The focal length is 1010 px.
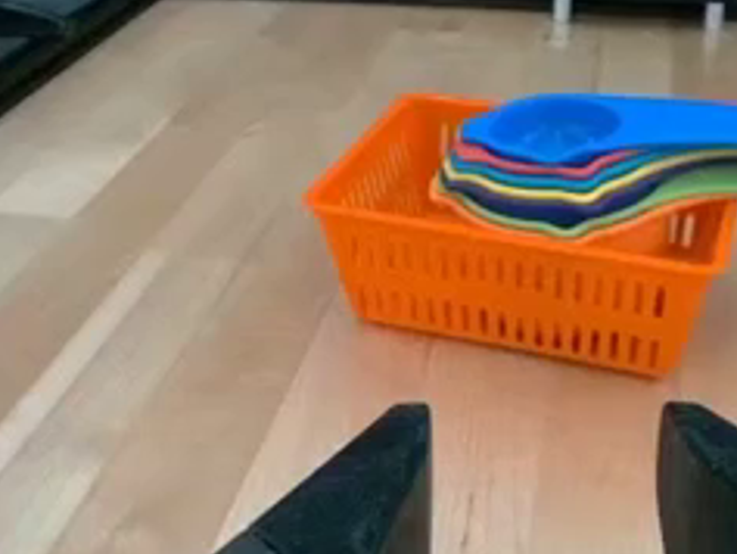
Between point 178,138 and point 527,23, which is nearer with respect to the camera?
point 178,138

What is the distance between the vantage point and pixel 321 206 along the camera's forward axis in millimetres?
371

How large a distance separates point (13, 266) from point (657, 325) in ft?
0.917

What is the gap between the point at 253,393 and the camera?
37.0 centimetres

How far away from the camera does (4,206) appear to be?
0.504 metres

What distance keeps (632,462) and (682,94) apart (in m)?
0.329

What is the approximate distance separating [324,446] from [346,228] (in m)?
0.080

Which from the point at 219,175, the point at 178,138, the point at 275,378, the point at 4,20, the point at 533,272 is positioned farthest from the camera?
the point at 4,20

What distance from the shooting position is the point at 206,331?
40.5cm

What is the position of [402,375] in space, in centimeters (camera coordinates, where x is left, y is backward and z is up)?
(-1.3, -37.5, -3.6)

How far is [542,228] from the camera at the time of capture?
343mm

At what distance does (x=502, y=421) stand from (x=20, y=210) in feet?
0.903

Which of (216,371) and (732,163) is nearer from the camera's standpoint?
(732,163)

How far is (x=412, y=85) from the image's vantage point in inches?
24.30

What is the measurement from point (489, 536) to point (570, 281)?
0.092m

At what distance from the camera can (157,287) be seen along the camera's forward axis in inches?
17.09

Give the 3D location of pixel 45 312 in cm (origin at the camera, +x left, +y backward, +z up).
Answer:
(13.1, -42.2, -1.4)

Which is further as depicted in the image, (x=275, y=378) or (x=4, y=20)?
(x=4, y=20)

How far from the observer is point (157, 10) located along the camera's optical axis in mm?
761

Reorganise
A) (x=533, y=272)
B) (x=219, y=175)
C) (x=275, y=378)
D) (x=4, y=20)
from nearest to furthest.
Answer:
(x=533, y=272)
(x=275, y=378)
(x=219, y=175)
(x=4, y=20)

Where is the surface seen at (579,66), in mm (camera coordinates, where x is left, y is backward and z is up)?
(-136, -633, 134)

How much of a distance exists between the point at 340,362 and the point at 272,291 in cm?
6.1

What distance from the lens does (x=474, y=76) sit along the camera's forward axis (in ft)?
2.063
